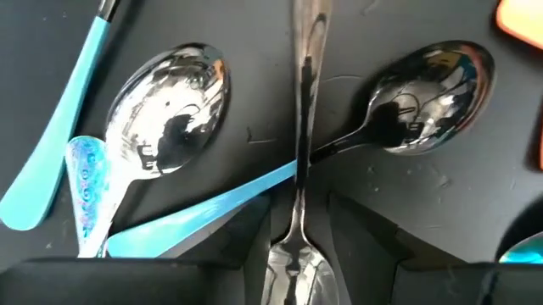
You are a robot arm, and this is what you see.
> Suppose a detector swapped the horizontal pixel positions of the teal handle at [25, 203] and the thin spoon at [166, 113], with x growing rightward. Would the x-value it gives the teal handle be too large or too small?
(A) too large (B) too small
A
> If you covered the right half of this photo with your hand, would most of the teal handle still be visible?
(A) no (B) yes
B
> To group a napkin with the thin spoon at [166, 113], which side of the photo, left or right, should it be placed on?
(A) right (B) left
B
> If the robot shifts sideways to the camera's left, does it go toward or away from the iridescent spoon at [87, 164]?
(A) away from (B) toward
B
